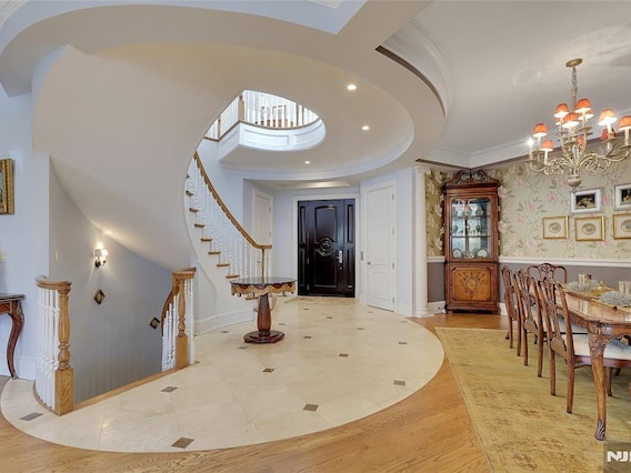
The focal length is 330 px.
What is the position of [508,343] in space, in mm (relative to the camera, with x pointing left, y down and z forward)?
(-2385, 1325, 4030)

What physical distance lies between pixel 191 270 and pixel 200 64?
1942 mm

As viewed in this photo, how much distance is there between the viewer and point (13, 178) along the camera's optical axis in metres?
3.26

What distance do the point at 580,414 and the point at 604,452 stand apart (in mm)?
481

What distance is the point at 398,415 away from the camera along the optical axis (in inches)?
94.3

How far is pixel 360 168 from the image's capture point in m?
6.08

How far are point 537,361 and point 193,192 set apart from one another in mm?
4686

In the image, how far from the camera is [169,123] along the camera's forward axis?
3163 mm

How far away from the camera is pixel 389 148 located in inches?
202

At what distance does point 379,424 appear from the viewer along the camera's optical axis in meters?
2.27

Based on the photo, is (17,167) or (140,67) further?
(17,167)

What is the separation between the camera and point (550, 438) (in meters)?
2.08

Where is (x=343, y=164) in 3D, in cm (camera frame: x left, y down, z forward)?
(-54, -136, 620)

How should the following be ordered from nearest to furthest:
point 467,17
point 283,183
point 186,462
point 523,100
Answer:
point 186,462 → point 467,17 → point 523,100 → point 283,183

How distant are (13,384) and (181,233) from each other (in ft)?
6.71

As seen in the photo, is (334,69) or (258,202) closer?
(334,69)

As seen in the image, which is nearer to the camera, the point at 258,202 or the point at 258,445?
the point at 258,445

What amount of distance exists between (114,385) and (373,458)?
3.96 meters

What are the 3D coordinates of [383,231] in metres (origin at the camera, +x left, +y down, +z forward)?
(-1.31, -0.10, 6.25)

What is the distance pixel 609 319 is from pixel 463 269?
368 cm

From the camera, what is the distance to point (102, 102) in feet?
9.10

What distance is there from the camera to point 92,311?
13.2ft

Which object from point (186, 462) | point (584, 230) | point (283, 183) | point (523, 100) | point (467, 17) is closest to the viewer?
point (186, 462)
